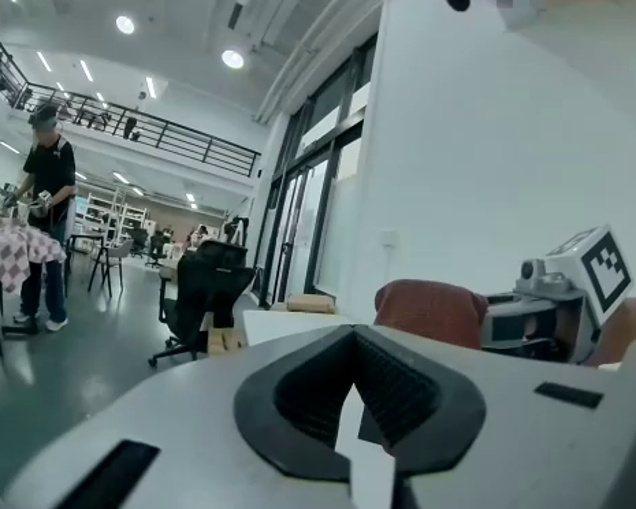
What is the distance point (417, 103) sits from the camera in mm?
989

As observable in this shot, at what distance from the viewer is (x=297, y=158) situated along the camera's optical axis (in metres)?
3.33

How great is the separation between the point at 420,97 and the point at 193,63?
5713 millimetres

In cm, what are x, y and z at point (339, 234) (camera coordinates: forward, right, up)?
(211.2, 22.3, 20.3)

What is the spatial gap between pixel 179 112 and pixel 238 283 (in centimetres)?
539.4

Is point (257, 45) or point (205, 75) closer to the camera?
point (257, 45)

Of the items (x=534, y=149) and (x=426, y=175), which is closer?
(x=534, y=149)

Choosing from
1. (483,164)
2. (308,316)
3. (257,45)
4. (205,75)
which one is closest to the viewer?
(483,164)

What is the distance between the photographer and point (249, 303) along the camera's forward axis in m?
3.86

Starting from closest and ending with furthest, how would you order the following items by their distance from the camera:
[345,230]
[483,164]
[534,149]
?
[534,149]
[483,164]
[345,230]

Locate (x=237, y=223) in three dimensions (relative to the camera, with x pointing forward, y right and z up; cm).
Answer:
(448.9, -180.4, 65.3)

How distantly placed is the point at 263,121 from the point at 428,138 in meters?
5.50

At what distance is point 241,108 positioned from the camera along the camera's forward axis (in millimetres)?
4783

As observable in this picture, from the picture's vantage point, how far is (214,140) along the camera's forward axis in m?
4.57

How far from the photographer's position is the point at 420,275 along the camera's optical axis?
0.88 m

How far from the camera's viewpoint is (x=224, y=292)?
4.766ft

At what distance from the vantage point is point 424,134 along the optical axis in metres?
0.93

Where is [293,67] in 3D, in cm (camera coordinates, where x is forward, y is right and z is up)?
(335.2, -65.2, 388.6)

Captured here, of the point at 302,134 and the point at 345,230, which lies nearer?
the point at 345,230

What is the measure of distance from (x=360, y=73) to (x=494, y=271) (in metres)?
3.37

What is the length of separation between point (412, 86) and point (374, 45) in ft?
8.06

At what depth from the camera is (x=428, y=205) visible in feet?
2.87

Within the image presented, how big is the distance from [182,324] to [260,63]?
17.539ft
